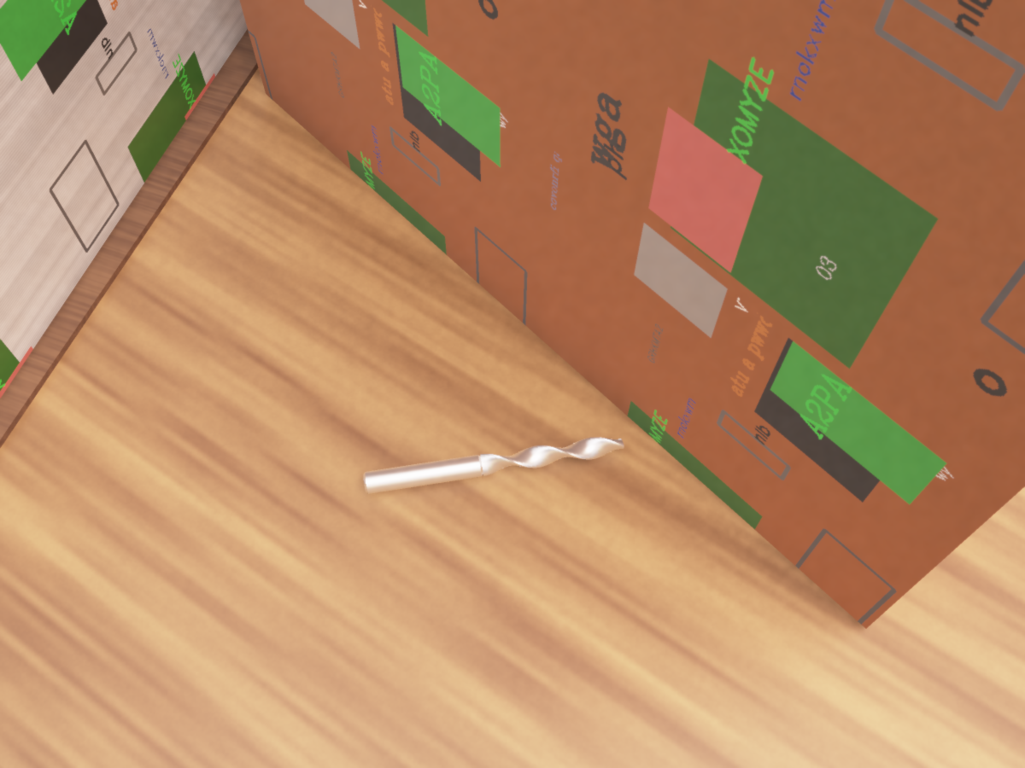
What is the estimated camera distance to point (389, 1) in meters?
0.201

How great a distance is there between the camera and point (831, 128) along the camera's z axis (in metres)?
0.134

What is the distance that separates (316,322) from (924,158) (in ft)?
0.524

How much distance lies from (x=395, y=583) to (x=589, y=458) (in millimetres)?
51

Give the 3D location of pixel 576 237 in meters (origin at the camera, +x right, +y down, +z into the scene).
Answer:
(0.013, -0.029, 0.203)

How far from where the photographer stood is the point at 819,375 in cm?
17.0

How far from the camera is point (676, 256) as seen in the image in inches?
7.10

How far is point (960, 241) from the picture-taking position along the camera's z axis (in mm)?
129

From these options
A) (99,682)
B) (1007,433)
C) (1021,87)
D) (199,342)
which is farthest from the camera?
(199,342)

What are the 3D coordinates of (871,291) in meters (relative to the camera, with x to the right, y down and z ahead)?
(0.051, -0.013, 0.147)

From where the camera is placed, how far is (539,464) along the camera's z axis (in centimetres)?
23.0

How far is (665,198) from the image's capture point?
172 millimetres

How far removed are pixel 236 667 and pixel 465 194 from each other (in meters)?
0.112

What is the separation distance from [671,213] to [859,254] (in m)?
0.038

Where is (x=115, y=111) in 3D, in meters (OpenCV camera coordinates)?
(-0.095, -0.066, 0.247)

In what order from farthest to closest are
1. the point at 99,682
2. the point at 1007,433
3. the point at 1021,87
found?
the point at 99,682
the point at 1007,433
the point at 1021,87

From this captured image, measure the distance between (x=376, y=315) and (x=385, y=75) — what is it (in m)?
0.058

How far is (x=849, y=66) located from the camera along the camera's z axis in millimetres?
125

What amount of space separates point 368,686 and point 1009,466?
0.127 metres

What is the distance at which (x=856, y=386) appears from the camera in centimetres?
16.4

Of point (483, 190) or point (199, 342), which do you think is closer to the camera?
point (483, 190)

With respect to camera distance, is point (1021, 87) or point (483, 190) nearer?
point (1021, 87)
